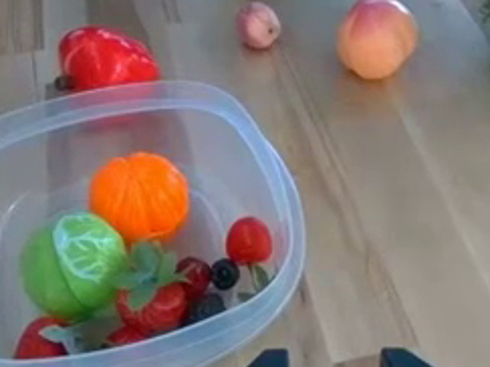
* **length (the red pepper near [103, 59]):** 5.5 cm
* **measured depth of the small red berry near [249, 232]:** 33.3 cm
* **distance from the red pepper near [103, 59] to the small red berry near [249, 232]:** 14.9 cm
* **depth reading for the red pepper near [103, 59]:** 38.9 cm
